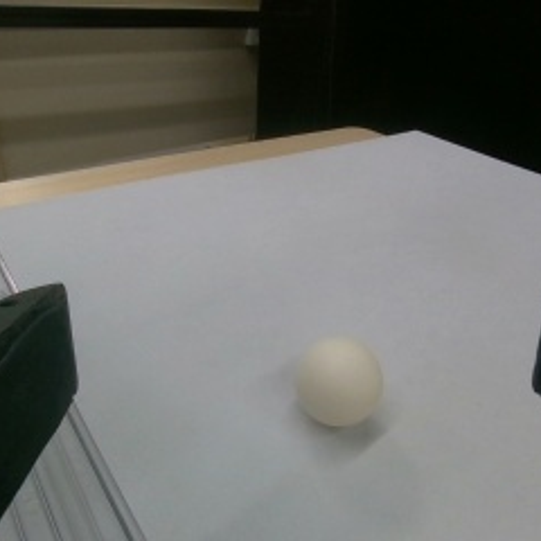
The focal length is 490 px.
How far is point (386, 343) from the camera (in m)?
0.282
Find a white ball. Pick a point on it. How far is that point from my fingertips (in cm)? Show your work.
Where the fingertips would meet: pixel (296, 303), depth ≈ 11.4 cm
White ball: pixel (339, 384), depth ≈ 20.7 cm
Forward = object depth − fingertip depth = 20.7 − 11.4 = 9.3 cm
Right of the fingertips ≈ 2.6 cm
Down from the fingertips ≈ 4.0 cm
Straight-line distance = √(forward² + right² + down²) = √(9.3² + 2.6² + 4.0²) = 10.5 cm
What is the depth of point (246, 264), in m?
0.341
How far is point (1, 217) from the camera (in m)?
0.366
